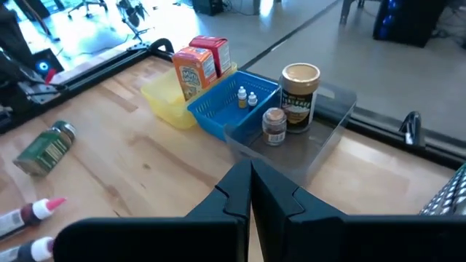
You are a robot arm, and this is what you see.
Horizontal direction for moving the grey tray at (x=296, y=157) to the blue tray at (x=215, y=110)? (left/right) left
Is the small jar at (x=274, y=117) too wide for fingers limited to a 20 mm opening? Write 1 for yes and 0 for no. 1
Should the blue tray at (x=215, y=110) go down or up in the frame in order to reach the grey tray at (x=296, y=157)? down
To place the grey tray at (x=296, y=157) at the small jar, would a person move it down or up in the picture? up
